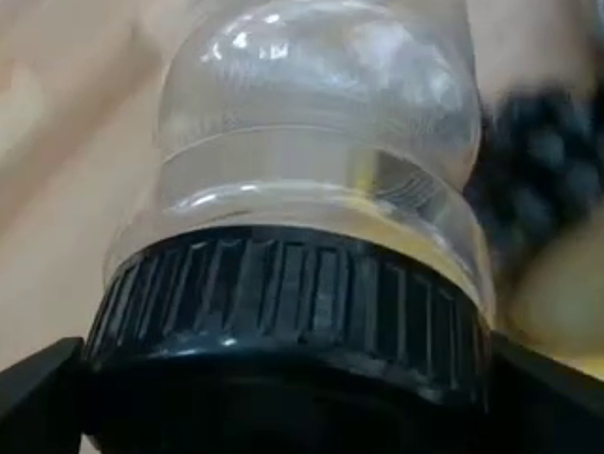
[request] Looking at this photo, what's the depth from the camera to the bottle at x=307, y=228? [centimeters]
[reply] 8.6 centimeters
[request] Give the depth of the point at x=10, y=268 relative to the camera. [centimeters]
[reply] 27.7 centimeters
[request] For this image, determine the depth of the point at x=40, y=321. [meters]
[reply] 0.280 meters
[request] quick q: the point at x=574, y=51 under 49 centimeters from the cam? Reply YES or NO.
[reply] YES
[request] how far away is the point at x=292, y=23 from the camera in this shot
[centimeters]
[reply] 11.6 centimeters
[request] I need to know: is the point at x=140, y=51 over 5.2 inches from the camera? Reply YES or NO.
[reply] YES
